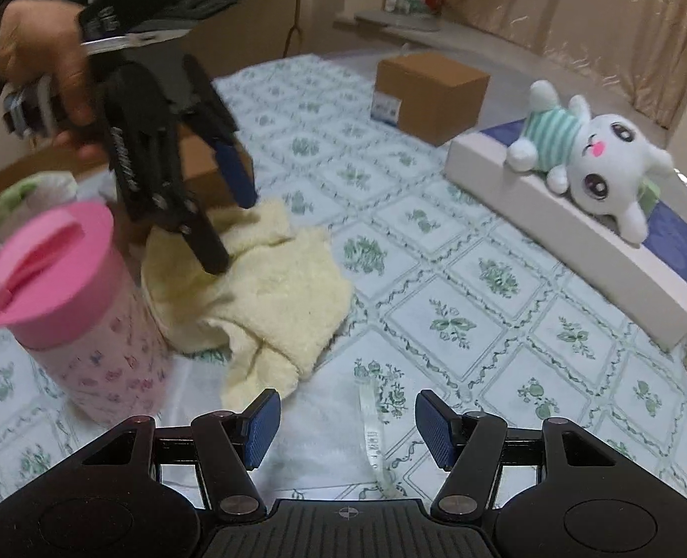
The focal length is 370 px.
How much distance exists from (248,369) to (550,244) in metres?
0.33

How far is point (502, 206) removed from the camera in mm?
397

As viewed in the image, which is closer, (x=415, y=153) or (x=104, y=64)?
(x=104, y=64)

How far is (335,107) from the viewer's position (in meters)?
0.56

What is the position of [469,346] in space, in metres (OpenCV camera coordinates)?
(0.101, 0.053, 0.284)

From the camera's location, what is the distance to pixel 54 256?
0.14 meters

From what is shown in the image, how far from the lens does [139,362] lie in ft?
0.65

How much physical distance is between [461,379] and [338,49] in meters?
1.74

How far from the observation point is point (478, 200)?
0.42 m

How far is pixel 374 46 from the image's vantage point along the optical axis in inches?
54.71

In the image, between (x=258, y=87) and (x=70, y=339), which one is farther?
(x=258, y=87)

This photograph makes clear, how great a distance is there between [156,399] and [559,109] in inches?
18.39

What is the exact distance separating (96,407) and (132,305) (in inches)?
2.96

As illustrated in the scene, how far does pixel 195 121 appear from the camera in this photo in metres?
0.23

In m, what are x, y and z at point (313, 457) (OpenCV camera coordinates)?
(-0.020, 0.113, 0.218)

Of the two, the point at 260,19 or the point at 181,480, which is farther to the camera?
the point at 260,19

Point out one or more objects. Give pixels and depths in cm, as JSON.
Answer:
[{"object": "crumpled cream towel", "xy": [259, 292], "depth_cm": 25.3}, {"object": "pink cup", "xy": [75, 307], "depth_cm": 13.9}, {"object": "green-patterned cloth", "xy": [474, 281], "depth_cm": 33.2}]

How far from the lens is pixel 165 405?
9.01 inches
